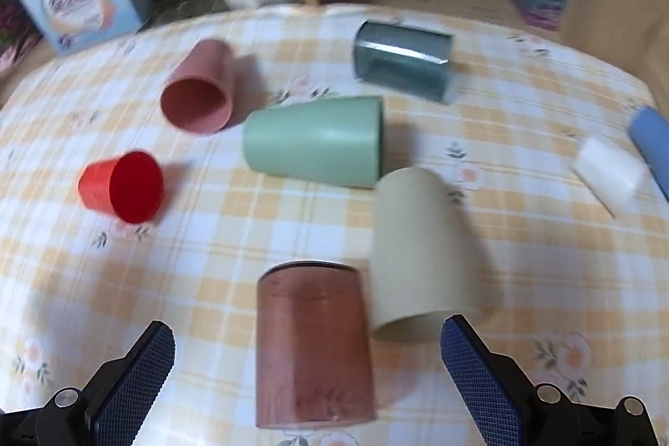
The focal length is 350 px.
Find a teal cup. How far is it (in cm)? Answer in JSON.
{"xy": [326, 139], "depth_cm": 23.7}
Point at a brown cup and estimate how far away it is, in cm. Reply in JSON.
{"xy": [314, 361], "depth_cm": 16.5}
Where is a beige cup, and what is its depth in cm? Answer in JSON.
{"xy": [422, 278], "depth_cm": 17.5}
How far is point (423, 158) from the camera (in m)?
0.289
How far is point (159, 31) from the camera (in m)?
0.471
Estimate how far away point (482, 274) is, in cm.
23.6
